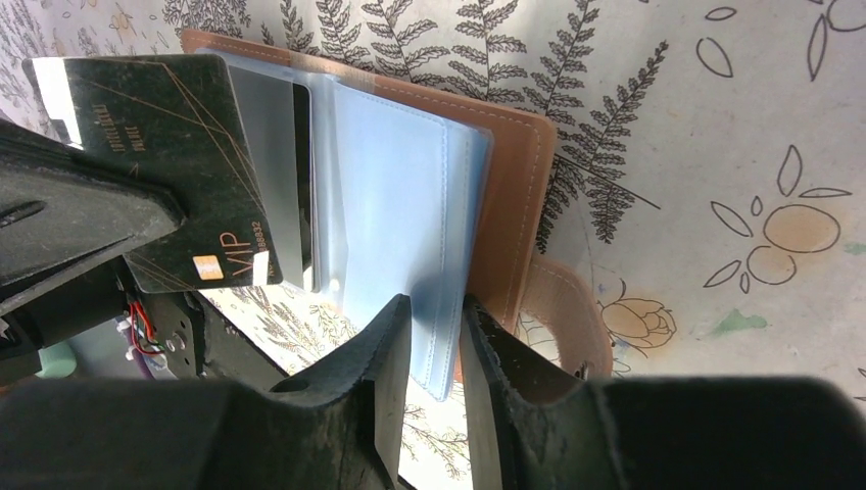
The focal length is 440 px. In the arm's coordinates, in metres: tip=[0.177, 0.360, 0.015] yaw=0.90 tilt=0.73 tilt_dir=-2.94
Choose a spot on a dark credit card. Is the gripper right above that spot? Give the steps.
Dark credit card: pixel (154, 119)
Spot straight below the gripper: (434, 304)
Error right in the image ≈ -0.075 m
Error up in the image ≈ 0.061 m
Image right, in the arm's axes = (cos(yaw), sin(yaw)) = (cos(0.90), sin(0.90)) = (0.622, 0.783)
Image up, in the arm's axes = (-sin(yaw), cos(yaw)) = (-0.783, 0.622)
Move = error right · image right + error up · image up = -0.075 · (0.622, 0.783) + 0.061 · (-0.783, 0.622) = (-0.094, -0.021) m
Goal = tip + move = (0.177, 0.360) + (-0.094, -0.021) = (0.083, 0.339) m
Distance to move = √((-0.094)² + (-0.021)²) = 0.096 m
Lined up (within 0.02 m)? 0.096 ≥ 0.02, so no
